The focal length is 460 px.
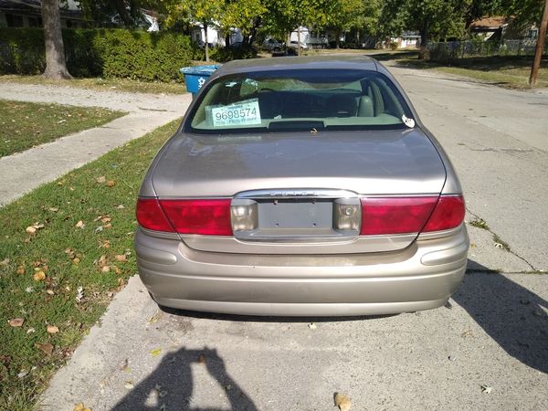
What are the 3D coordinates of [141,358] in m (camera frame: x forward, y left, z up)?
(2.64, 0.77, -0.88)

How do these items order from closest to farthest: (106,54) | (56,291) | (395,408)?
(395,408), (56,291), (106,54)

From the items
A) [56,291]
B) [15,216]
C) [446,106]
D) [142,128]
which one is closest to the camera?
[56,291]

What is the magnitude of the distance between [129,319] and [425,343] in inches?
74.2

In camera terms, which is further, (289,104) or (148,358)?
(289,104)

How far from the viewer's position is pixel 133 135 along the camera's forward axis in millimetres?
8305

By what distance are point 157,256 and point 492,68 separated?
31.4 m

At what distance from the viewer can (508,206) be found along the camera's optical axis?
493 centimetres

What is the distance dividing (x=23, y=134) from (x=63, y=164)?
227 centimetres

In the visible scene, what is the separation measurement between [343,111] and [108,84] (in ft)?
45.9

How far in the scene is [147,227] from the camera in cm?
245

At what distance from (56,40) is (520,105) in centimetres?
1503

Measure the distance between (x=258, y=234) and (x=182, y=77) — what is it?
53.8 ft

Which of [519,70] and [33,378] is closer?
[33,378]

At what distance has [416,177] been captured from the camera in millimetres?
2236

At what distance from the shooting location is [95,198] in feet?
16.3

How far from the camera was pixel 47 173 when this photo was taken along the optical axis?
5.90 metres

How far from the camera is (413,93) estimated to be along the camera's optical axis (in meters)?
16.7

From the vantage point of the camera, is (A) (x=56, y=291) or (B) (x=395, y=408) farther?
(A) (x=56, y=291)

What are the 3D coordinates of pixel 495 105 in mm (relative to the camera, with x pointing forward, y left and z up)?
(13391, -6481, 2926)

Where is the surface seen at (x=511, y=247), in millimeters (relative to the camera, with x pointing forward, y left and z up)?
(3984, -2071, -362)

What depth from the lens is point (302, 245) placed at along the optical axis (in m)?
2.27

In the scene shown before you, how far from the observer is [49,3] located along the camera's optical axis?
15148mm
